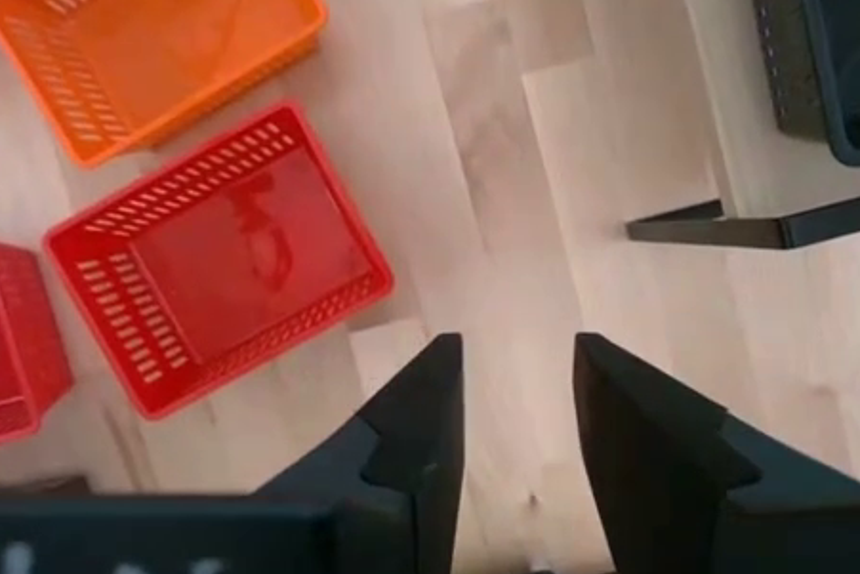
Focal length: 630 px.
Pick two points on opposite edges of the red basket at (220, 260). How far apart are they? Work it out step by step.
Real size ~ 11.2 cm
Edges: (168, 167), (272, 358)
Size in the image = sqrt((272 - 168)**2 + (358 - 167)**2) = 217 px
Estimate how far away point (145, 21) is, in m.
0.357
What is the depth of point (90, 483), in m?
0.384
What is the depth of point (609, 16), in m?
0.364
